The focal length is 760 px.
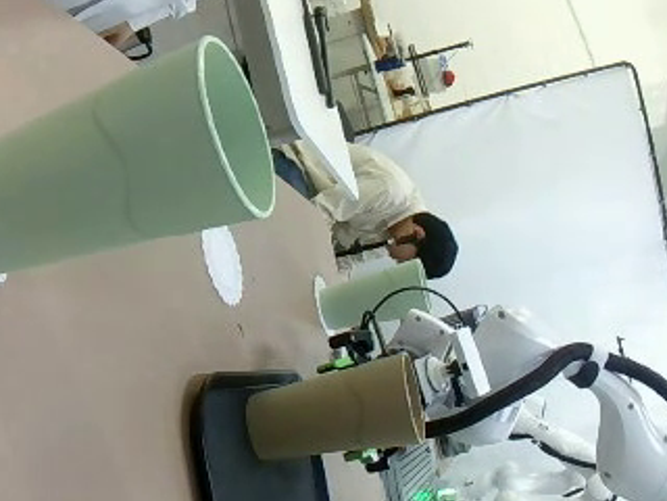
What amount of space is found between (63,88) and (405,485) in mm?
2414

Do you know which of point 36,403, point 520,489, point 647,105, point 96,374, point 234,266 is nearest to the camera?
point 36,403

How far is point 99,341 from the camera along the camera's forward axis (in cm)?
47.7

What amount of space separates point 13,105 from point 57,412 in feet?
0.644

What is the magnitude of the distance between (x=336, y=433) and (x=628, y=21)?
495.8cm

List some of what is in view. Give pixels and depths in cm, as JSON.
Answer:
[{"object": "bare coaster", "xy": [219, 266], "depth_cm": 74.4}]

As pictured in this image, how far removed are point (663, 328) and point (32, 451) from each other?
3.741 m

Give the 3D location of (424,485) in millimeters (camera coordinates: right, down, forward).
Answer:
(366, 888, 2801)

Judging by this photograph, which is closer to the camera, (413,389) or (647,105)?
(413,389)

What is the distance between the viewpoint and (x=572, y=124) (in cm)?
368.5

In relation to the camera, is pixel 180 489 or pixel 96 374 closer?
pixel 96 374

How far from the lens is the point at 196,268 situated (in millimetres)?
678

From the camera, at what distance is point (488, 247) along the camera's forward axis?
3.725m

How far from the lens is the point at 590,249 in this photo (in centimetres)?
366.4

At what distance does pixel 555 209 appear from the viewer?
368.9 cm

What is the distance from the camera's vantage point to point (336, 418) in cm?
66.6

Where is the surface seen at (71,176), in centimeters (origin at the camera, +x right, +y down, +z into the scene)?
(-11.4, -3.4, 31.8)

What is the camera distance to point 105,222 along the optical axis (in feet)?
1.078
